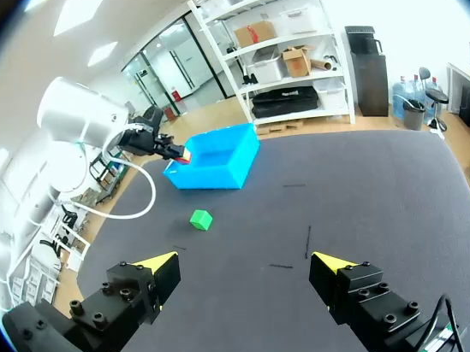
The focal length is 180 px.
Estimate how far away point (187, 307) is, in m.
0.260
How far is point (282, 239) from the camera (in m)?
0.289
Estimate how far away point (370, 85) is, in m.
1.226
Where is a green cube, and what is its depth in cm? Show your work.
Location: (201, 219)
Edge pixels: (196, 229), (206, 210)
Size in the image = √((206 − 196)² + (229 − 210)²) = 21 px
True size ≈ 4.4 cm
Distance from the camera = focal length × true size ÷ size in the image = 180 × 4.4 ÷ 21 = 37.7 cm
